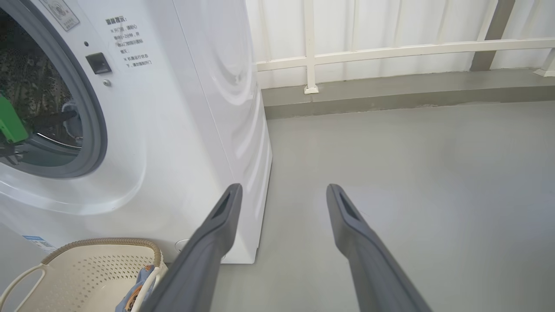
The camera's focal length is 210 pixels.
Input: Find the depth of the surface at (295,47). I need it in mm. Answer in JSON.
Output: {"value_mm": 970}
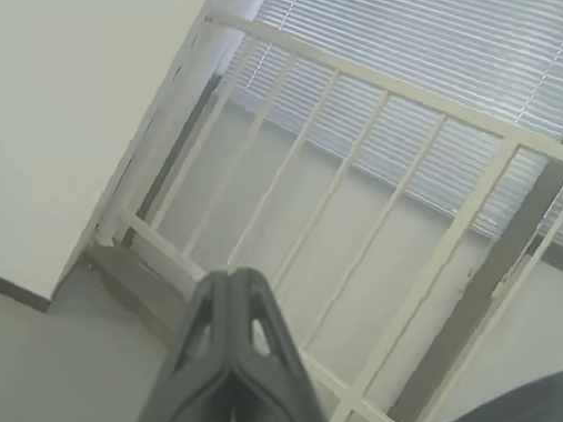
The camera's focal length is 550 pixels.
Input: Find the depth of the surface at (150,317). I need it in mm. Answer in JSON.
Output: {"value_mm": 1573}
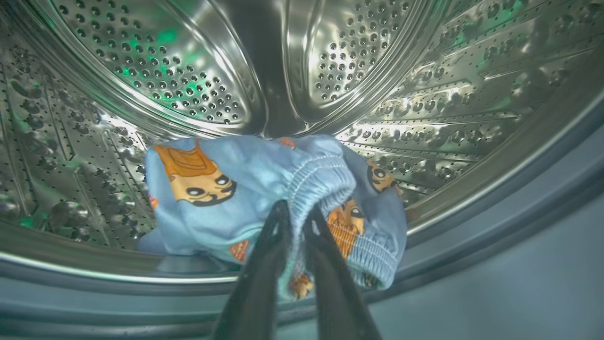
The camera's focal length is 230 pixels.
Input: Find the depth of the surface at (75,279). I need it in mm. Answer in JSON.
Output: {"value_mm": 106}
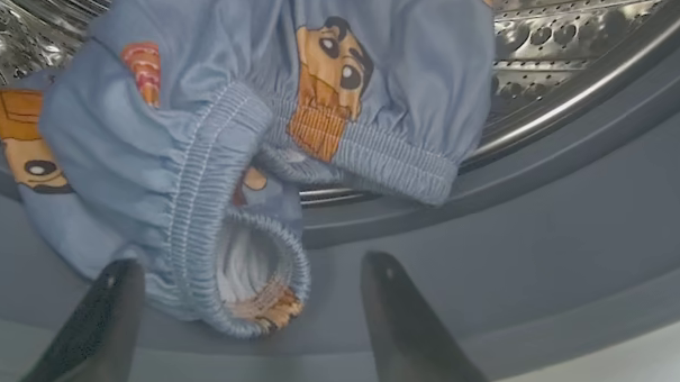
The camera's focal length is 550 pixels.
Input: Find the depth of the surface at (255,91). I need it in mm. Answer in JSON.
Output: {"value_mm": 160}
